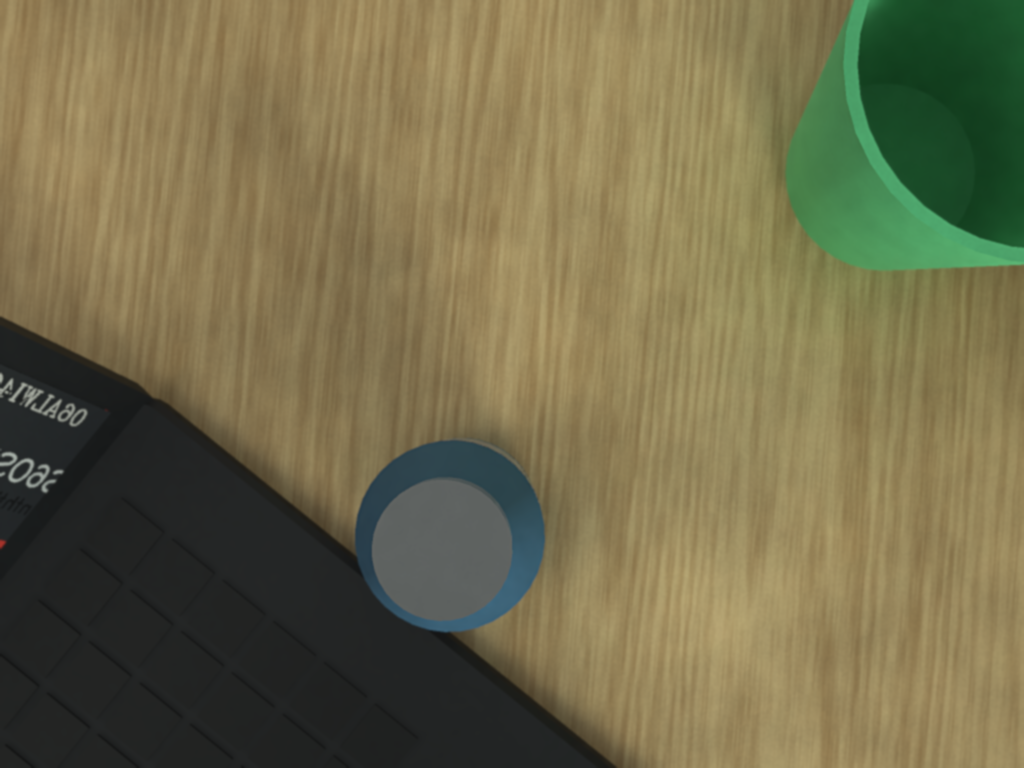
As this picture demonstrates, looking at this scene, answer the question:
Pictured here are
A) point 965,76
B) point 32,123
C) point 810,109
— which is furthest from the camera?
point 32,123

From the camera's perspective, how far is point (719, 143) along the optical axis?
36.1 centimetres

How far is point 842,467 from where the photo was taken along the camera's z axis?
357 millimetres

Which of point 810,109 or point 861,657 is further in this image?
point 861,657

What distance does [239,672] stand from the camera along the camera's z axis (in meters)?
0.34

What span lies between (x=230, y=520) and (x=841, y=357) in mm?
189

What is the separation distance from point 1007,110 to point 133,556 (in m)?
0.28

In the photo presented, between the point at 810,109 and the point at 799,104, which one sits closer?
the point at 810,109

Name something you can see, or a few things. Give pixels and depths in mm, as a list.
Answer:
- bottle (450, 534): 253 mm

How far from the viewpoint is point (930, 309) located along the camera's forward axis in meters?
0.36

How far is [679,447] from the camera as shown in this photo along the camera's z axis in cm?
35.8

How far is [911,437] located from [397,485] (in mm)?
170

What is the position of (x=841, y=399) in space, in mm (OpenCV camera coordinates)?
(100, 5, 358)

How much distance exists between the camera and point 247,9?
36.2 cm

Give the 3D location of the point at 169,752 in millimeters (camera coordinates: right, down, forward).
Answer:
(-99, 106, 342)

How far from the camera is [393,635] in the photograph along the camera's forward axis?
0.34 m

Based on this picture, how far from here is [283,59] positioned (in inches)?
14.24

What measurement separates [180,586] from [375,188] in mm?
131
